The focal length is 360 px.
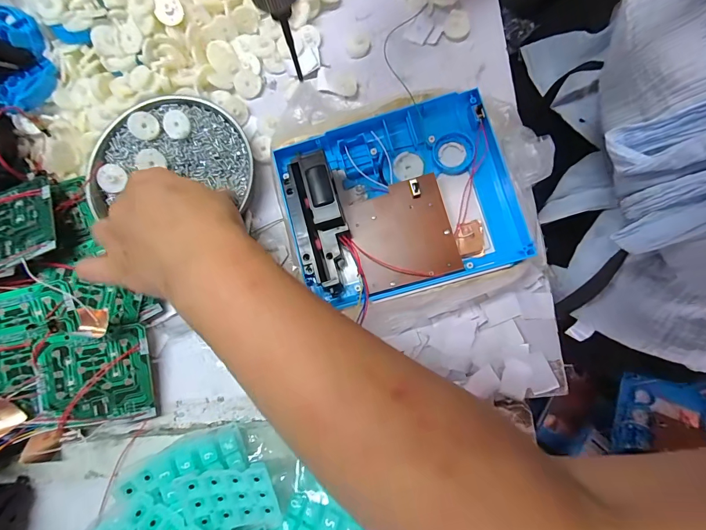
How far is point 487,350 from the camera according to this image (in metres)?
0.28

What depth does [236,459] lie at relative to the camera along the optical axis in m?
0.25

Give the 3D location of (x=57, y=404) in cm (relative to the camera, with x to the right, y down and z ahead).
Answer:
(-21.6, 10.1, 26.0)

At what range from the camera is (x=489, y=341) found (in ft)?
0.92

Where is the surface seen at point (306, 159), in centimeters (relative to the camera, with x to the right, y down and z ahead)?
(-3.2, -7.2, 24.3)

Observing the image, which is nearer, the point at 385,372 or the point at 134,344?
the point at 385,372

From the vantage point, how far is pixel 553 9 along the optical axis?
72.9 cm

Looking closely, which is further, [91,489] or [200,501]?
[91,489]

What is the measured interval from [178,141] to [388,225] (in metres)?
0.20

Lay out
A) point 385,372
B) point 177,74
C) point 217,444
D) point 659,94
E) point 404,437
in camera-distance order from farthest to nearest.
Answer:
point 177,74
point 217,444
point 659,94
point 385,372
point 404,437

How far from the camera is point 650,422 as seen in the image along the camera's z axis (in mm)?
578

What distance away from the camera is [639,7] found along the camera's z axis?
0.705 feet

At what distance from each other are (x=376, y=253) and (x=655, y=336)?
276 millimetres

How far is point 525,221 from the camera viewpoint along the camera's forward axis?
0.846 feet

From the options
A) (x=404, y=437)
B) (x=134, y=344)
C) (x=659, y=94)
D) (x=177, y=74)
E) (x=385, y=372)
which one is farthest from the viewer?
(x=177, y=74)

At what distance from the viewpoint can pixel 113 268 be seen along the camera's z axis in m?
0.23

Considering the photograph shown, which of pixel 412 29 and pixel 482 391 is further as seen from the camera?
pixel 412 29

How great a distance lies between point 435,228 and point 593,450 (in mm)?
586

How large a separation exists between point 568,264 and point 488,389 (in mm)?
171

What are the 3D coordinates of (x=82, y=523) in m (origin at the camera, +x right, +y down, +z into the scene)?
(-0.201, 0.193, 0.265)

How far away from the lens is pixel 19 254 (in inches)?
9.88

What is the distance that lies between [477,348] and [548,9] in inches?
31.61

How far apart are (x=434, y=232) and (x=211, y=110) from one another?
8.53 inches
